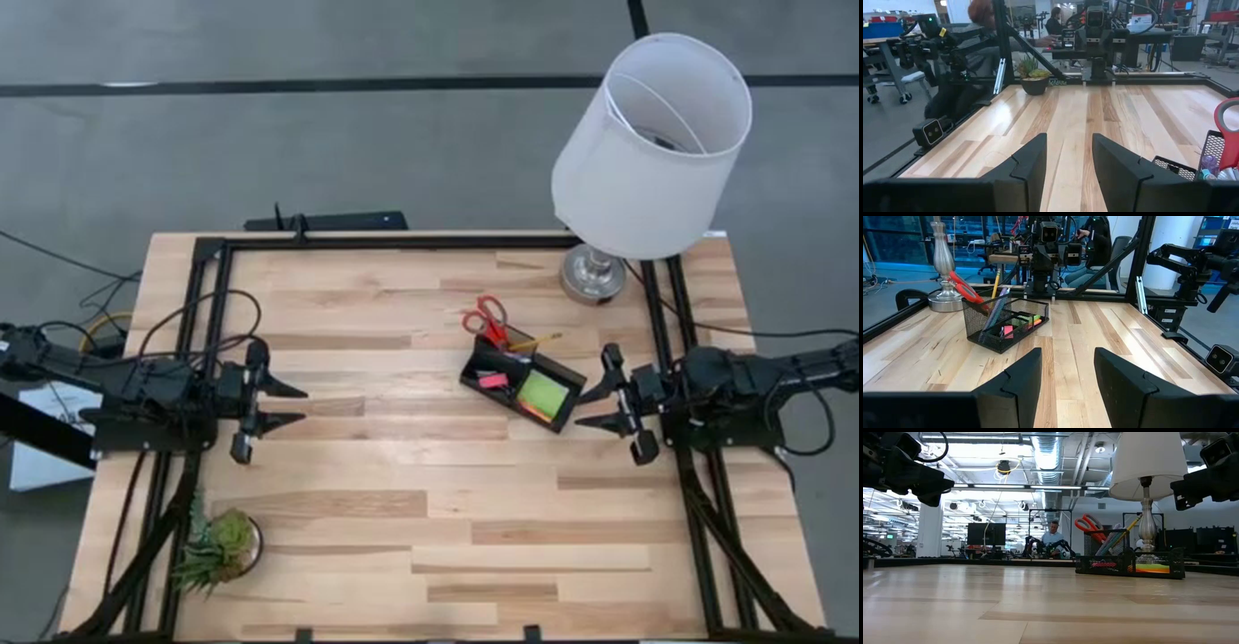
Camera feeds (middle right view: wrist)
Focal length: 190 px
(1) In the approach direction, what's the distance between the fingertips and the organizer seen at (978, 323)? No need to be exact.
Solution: 31 centimeters
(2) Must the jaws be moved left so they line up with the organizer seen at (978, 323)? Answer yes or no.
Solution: Yes
